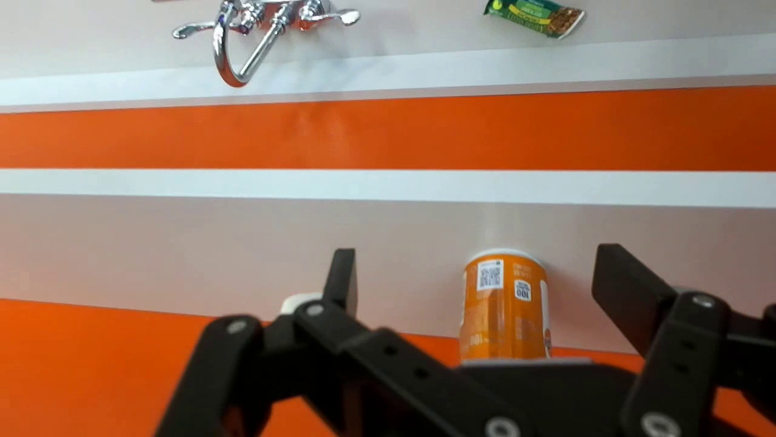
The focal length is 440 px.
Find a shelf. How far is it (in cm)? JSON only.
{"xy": [181, 242], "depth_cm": 35.7}
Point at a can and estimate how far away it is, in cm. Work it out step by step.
Pixel: (504, 309)
Endpoints: (464, 307), (548, 303)
Size in the image = √((548 − 464)² + (307 − 303)²) = 84 px
Actual size ≈ 5.3 cm
Depth = focal length × actual size ÷ size in the image = 440 × 5.3 ÷ 84 = 27.8 cm
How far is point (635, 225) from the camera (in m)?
0.258
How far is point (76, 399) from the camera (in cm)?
43.6
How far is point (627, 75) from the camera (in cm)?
63.7
